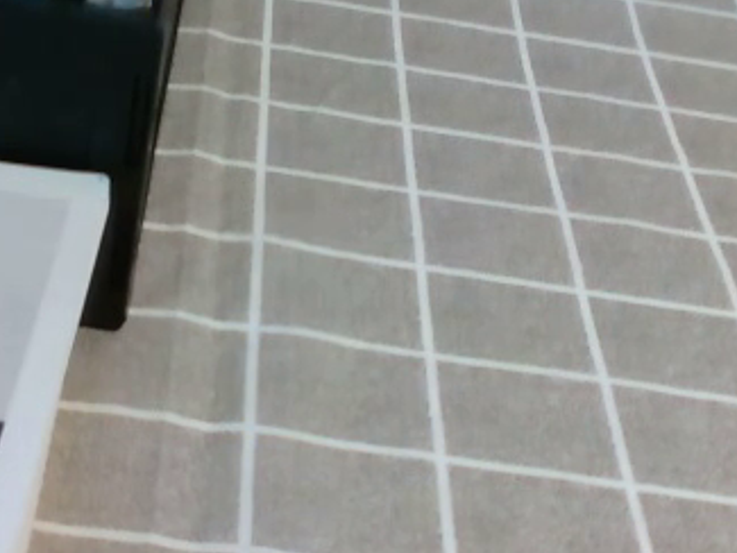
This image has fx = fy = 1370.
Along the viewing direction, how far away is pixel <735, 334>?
Roughly 0.425 m from the viewpoint.
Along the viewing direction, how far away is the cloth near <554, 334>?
Roughly 0.405 m from the viewpoint.
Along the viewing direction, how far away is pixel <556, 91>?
Roughly 0.516 m from the viewpoint.
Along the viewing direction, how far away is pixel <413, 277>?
Roughly 0.410 m from the viewpoint.
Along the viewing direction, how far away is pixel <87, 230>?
Roughly 0.313 m from the viewpoint.
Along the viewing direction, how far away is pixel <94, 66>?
Roughly 0.310 m from the viewpoint.
